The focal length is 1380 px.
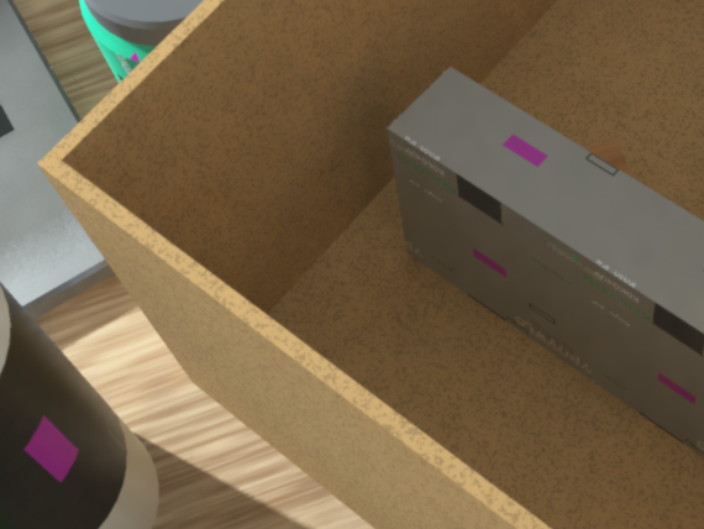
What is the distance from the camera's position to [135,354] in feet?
1.912

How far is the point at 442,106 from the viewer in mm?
506

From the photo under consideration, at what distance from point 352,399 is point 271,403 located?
103 mm

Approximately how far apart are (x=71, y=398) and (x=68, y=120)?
0.202 meters

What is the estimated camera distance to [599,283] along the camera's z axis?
1.547ft

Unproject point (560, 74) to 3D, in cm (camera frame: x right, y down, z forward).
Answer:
(9.2, -8.3, 60.7)

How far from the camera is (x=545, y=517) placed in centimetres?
51.5

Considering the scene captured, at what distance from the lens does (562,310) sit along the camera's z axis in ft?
1.667

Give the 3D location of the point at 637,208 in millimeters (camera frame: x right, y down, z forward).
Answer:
(98, -19, 473)

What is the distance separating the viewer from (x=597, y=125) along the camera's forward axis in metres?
0.592

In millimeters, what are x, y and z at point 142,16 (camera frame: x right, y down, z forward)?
(-80, -95, 536)

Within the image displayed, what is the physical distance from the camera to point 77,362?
586 mm

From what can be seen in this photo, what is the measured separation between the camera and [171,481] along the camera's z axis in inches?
21.75

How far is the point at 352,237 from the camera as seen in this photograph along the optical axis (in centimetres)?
58.7
